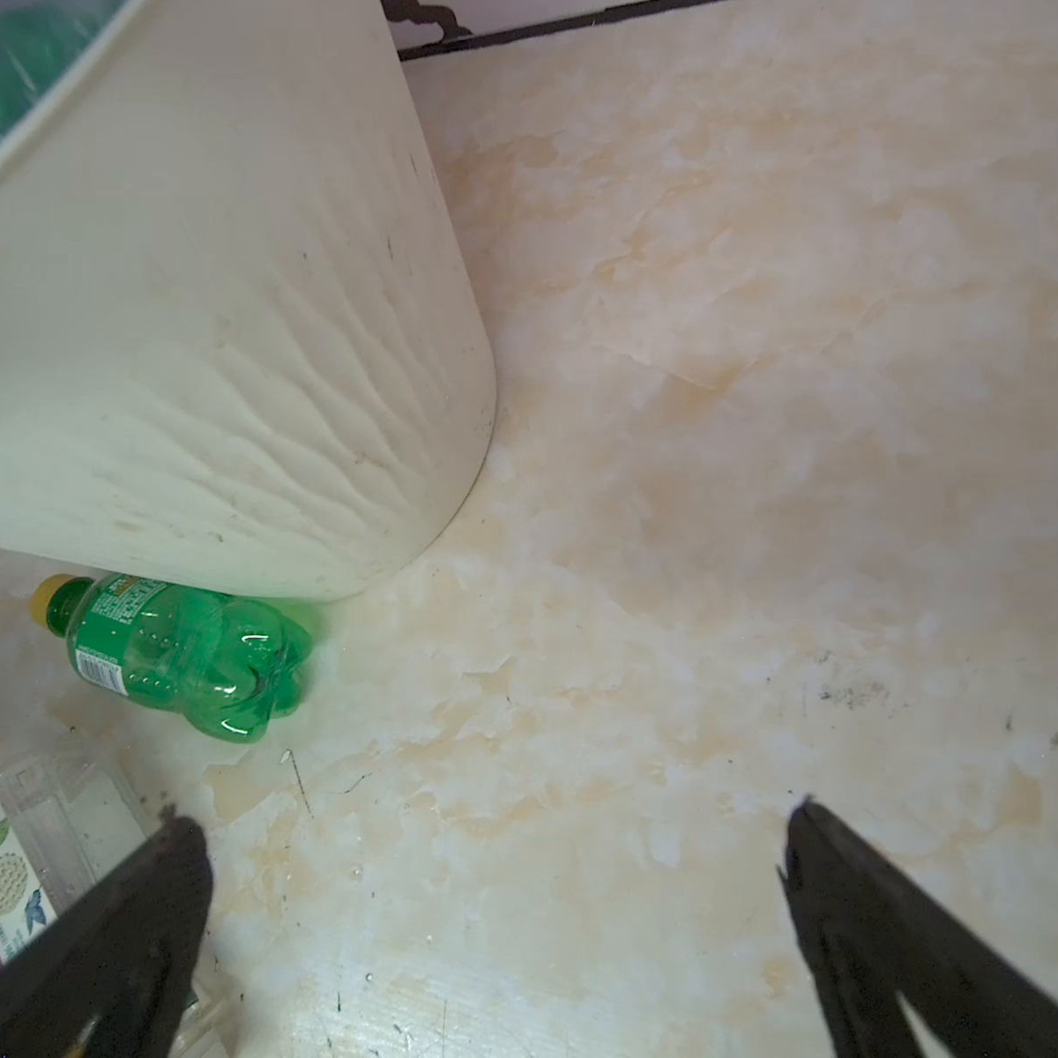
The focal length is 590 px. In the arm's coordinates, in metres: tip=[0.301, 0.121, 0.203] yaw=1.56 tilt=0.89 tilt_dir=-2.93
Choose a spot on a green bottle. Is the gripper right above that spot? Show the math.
Green bottle: pixel (185, 651)
Going straight down, the gripper lands at: (604, 790)
Gap right in the image ≈ -0.187 m
Gap up in the image ≈ 0.058 m
Image right, in the arm's axes = (cos(yaw), sin(yaw)) = (cos(1.56), sin(1.56)) = (0.011, 1.000)
Image up, in the arm's axes = (-sin(yaw), cos(yaw)) = (-1.000, 0.011)
Move = gap right × image right + gap up × image up = -0.187 × (0.011, 1.000) + 0.058 × (-1.000, 0.011) = (-0.060, -0.186) m
Target = tip + move = (0.301, 0.121) + (-0.060, -0.186) = (0.241, -0.065) m
Distance to move = √((-0.060)² + (-0.186)²) = 0.195 m
Lined up (within 0.02 m)? 0.195 ≥ 0.02, so no
